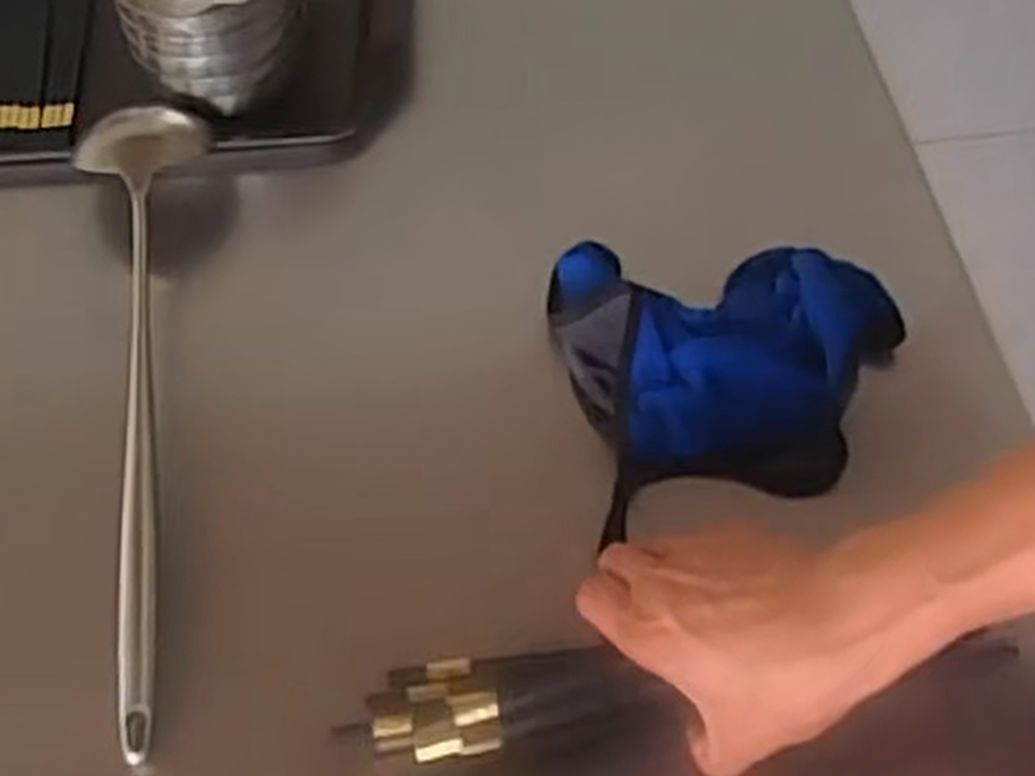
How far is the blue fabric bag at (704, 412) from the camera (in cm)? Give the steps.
Opposite edges: (549, 333), (906, 333)
Actual span: about 19.2 cm
Span in the image = 906 - 549 = 357 px
Focal length: about 1260 px
Depth = focal length * actual span / span in the image = 1260 * 19.2 / 357 = 67.8 cm
